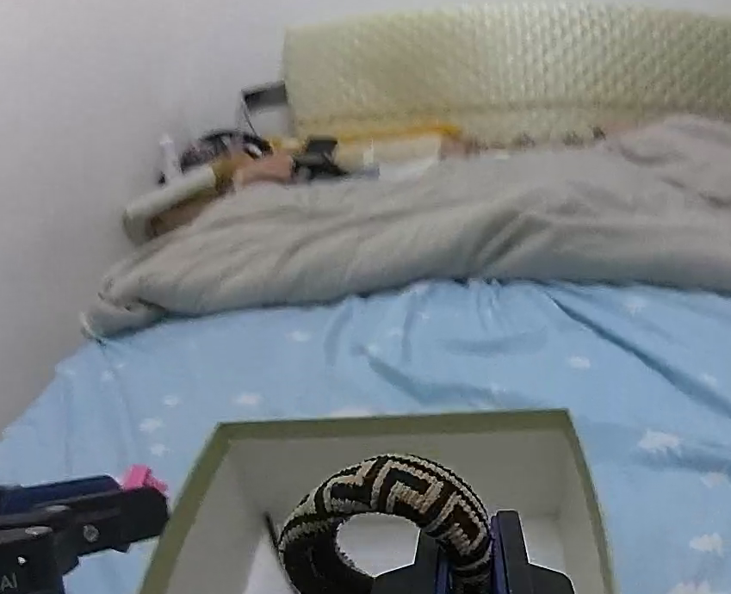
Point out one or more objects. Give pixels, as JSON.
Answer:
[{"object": "knitted hair ring", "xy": [383, 514]}]

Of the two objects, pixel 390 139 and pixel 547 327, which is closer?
pixel 547 327

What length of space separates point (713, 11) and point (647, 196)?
119.6 cm

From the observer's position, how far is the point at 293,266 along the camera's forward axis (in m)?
0.766

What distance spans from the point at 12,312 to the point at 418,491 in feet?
4.467

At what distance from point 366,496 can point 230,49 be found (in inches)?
80.71

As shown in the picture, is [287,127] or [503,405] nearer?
[503,405]

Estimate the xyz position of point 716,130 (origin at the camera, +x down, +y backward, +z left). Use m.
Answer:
(-0.435, -1.008, -0.790)

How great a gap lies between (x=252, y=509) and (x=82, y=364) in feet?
1.687

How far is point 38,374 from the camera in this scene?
1.192 m

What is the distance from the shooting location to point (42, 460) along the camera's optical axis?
54.1 cm

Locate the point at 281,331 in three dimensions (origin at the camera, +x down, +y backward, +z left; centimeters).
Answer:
(4.3, -70.9, 11.3)

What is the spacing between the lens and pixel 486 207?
0.740m

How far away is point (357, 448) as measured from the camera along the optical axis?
1.132ft

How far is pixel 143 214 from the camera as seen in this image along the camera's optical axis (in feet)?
5.189

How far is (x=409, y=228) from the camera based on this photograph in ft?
2.495

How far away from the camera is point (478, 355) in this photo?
0.568 meters

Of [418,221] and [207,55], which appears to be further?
[207,55]
